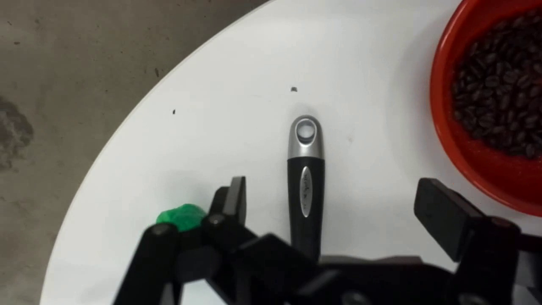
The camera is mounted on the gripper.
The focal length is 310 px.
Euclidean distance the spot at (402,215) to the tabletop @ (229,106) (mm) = 166
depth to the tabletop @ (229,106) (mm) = 256
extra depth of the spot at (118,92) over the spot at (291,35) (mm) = 826
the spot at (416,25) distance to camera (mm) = 227
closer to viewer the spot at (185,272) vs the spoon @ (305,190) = spot at (185,272)
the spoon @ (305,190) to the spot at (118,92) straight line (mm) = 1025
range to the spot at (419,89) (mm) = 234
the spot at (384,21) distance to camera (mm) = 230
